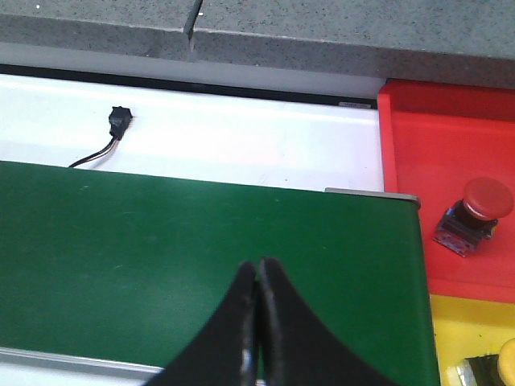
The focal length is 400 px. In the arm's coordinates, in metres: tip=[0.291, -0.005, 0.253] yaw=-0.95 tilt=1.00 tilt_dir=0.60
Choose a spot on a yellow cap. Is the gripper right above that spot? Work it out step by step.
Yellow cap: pixel (507, 355)
Where the gripper would land: below the image
Error right in the image ≈ 0.160 m
Error up in the image ≈ 0.019 m
Image right, in the arm's axes = (cos(yaw), sin(yaw)) = (cos(-0.95), sin(-0.95)) = (0.582, -0.813)
Image up, in the arm's axes = (-sin(yaw), cos(yaw)) = (0.813, 0.582)
Move = error right × image right + error up × image up = 0.160 × (0.582, -0.813) + 0.019 × (0.813, 0.582) = (0.109, -0.119) m
New position = tip + move = (0.291, -0.005) + (0.109, -0.119) = (0.400, -0.124) m
Length of the move = √(0.109² + (-0.119)²) = 0.161 m
Lined up (within 0.02 m)? 0.161 ≥ 0.02, so no
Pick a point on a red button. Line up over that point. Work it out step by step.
Red button: pixel (488, 199)
Where the gripper would land: below the image
Error right in the image ≈ 0.187 m
Error up in the image ≈ 0.138 m
Image right, in the arm's axes = (cos(yaw), sin(yaw)) = (cos(-0.95), sin(-0.95)) = (0.582, -0.813)
Image up, in the arm's axes = (-sin(yaw), cos(yaw)) = (0.813, 0.582)
Move = error right × image right + error up × image up = 0.187 × (0.582, -0.813) + 0.138 × (0.813, 0.582) = (0.221, -0.072) m
New position = tip + move = (0.291, -0.005) + (0.221, -0.072) = (0.512, -0.077) m
Length of the move = √(0.221² + (-0.072)²) = 0.232 m
Lined up before the move (within 0.02 m)? 0.232 ≥ 0.02, so no
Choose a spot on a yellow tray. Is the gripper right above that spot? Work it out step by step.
Yellow tray: pixel (472, 327)
Where the gripper would land: below the image
Error right in the image ≈ 0.182 m
Error up in the image ≈ 0.060 m
Image right, in the arm's axes = (cos(yaw), sin(yaw)) = (cos(-0.95), sin(-0.95)) = (0.582, -0.813)
Image up, in the arm's axes = (-sin(yaw), cos(yaw)) = (0.813, 0.582)
Move = error right × image right + error up × image up = 0.182 × (0.582, -0.813) + 0.060 × (0.813, 0.582) = (0.155, -0.113) m
New position = tip + move = (0.291, -0.005) + (0.155, -0.113) = (0.446, -0.118) m
Length of the move = √(0.155² + (-0.113)²) = 0.192 m
Lined up (within 0.02 m)? 0.192 ≥ 0.02, so no
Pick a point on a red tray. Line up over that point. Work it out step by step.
Red tray: pixel (447, 136)
Where the gripper would land: below the image
Error right in the image ≈ 0.222 m
Error up in the image ≈ 0.274 m
Image right, in the arm's axes = (cos(yaw), sin(yaw)) = (cos(-0.95), sin(-0.95)) = (0.582, -0.813)
Image up, in the arm's axes = (-sin(yaw), cos(yaw)) = (0.813, 0.582)
Move = error right × image right + error up × image up = 0.222 × (0.582, -0.813) + 0.274 × (0.813, 0.582) = (0.352, -0.021) m
New position = tip + move = (0.291, -0.005) + (0.352, -0.021) = (0.643, -0.026) m
Length of the move = √(0.352² + (-0.021)²) = 0.353 m
Lined up before the move (within 0.02 m)? 0.353 ≥ 0.02, so no
